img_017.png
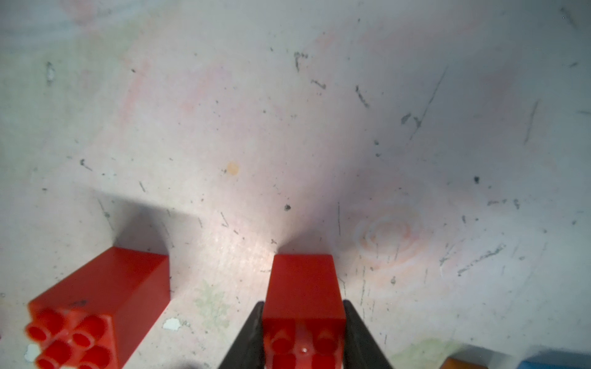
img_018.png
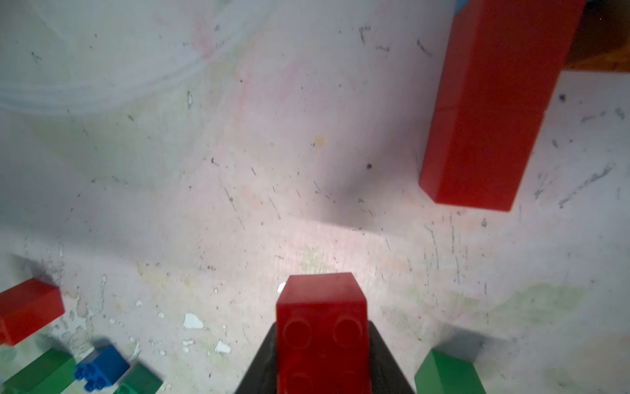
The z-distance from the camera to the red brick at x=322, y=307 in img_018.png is 7.7 cm.
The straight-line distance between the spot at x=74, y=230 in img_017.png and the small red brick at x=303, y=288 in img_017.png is 13.1 cm.
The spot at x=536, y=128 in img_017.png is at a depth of 9.7 cm.
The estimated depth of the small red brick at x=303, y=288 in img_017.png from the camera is 9.1 cm.
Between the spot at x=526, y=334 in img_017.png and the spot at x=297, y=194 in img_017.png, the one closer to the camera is the spot at x=297, y=194 in img_017.png.
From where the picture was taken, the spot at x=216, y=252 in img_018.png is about 17.7 cm away.
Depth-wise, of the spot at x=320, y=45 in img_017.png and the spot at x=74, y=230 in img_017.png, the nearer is the spot at x=320, y=45 in img_017.png.
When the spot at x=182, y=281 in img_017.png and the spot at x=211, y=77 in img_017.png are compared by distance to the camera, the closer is the spot at x=211, y=77 in img_017.png.
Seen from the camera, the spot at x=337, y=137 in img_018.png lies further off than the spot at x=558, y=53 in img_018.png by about 5.3 cm.
